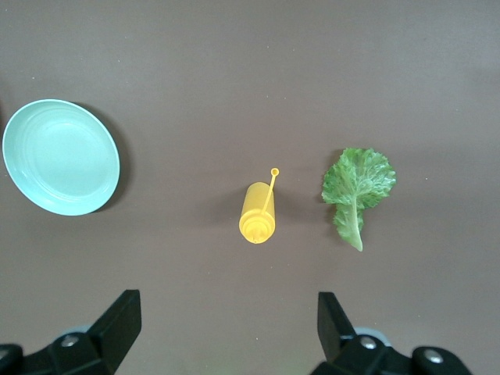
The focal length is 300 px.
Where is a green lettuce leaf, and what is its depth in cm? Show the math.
Location: (355, 188)
Edges: (336, 227), (374, 150)
Span in the image = sqrt((374 - 336)**2 + (227 - 150)**2) = 86 px
Actual span ~ 14.3 cm
Depth = focal length * actual span / span in the image = 300 * 14.3 / 86 = 49.9 cm
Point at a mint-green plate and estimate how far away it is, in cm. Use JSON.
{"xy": [62, 156], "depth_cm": 52.5}
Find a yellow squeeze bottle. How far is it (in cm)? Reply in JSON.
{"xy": [257, 213], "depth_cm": 39.1}
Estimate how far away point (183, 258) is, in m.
0.578
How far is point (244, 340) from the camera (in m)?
0.629
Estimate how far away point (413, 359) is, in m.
0.097
